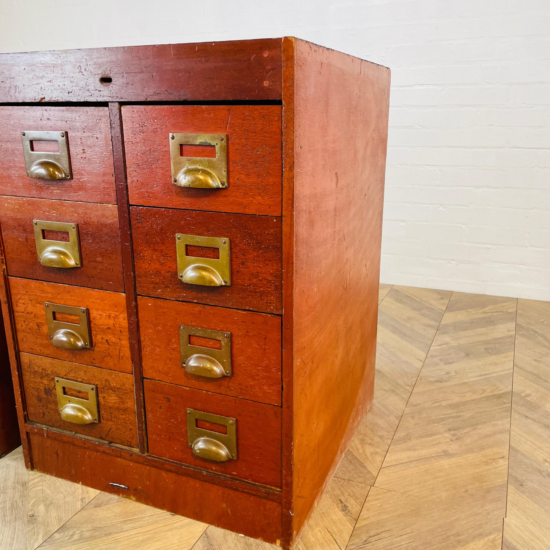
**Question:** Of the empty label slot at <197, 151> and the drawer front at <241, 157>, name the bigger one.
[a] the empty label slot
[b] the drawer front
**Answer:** [b]

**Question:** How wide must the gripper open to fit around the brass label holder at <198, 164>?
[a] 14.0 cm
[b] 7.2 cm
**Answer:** [b]

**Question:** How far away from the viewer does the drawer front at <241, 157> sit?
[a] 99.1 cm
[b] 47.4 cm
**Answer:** [a]

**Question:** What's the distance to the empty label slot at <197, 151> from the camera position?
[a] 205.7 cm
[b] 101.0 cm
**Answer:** [b]

